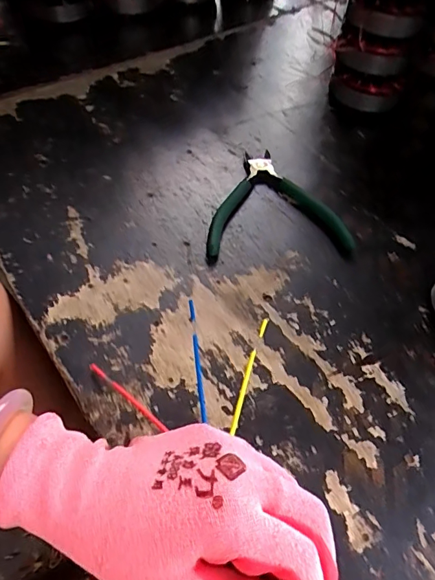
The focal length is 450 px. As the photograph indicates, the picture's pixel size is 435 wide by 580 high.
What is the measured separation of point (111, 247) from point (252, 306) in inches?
5.32

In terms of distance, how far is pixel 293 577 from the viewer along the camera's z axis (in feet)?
0.619

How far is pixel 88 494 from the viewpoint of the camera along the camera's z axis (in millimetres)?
201

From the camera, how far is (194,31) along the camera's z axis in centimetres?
70.9

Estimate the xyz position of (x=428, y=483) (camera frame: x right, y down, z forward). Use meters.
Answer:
(0.137, 0.125, 0.295)

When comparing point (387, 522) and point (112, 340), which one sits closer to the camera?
point (387, 522)

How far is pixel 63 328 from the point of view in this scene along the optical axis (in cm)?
34.9

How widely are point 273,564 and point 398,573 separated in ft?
0.404

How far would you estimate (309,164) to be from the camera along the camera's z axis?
0.482m

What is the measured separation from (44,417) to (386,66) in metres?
0.501

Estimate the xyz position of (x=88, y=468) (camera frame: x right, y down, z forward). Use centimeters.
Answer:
(-6.0, 8.3, 21.2)

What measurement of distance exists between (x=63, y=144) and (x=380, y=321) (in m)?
0.364

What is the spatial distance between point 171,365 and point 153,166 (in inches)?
9.06

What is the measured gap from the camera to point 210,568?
203 millimetres

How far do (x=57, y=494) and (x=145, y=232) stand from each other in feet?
0.850

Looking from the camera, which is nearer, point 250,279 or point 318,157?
point 250,279

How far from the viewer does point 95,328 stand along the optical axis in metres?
0.350

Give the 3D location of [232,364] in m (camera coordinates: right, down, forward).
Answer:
(0.011, 0.055, 0.339)

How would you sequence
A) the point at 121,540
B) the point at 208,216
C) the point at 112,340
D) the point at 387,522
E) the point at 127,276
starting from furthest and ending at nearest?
the point at 208,216
the point at 127,276
the point at 112,340
the point at 387,522
the point at 121,540

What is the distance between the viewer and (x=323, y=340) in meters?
0.359

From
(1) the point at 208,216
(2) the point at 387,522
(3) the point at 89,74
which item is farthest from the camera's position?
(3) the point at 89,74

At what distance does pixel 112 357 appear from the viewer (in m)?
0.334

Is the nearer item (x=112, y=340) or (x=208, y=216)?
(x=112, y=340)
